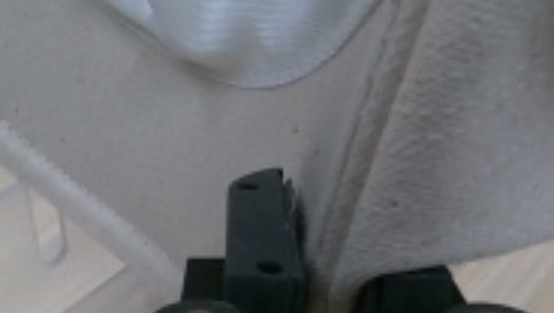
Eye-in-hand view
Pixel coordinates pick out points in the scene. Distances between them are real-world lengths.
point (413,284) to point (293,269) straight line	16 mm.
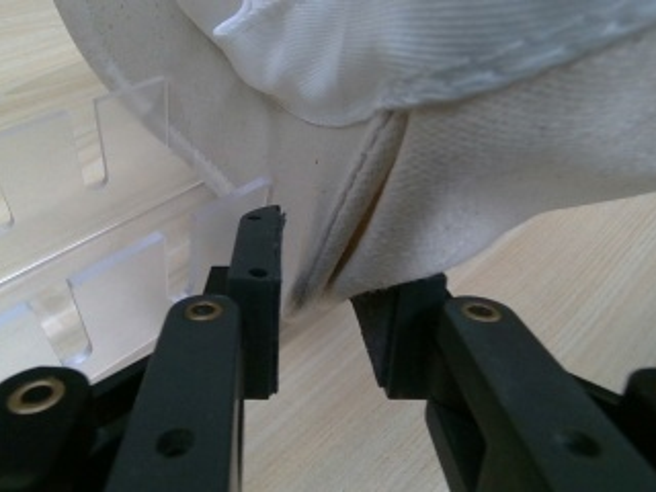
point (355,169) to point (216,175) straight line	109 mm.
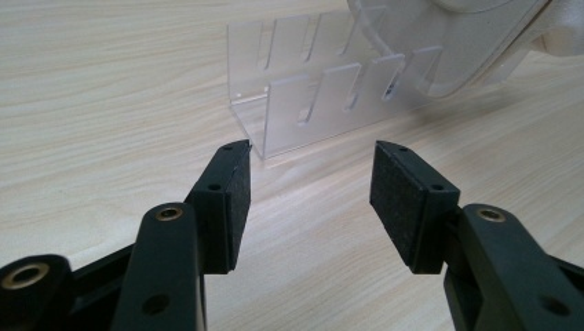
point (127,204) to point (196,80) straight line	130 mm.
